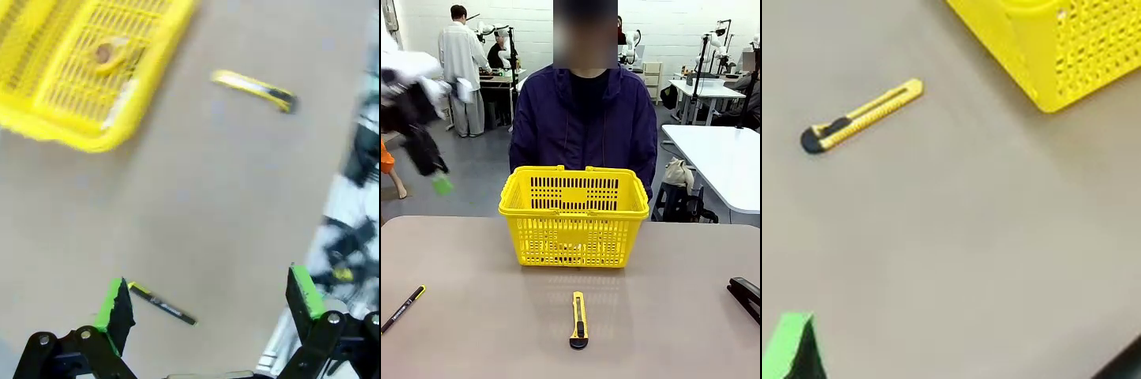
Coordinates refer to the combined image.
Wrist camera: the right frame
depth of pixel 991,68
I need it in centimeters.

I'd say 72.7 centimeters.

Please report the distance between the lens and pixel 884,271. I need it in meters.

Its depth is about 0.613 meters.

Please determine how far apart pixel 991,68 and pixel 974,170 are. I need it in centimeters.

Best guess: 13.5 centimeters.

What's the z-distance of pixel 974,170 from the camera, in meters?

Around 0.657 meters.

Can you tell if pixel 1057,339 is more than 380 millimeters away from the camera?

Yep.

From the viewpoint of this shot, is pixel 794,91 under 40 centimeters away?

Nope.

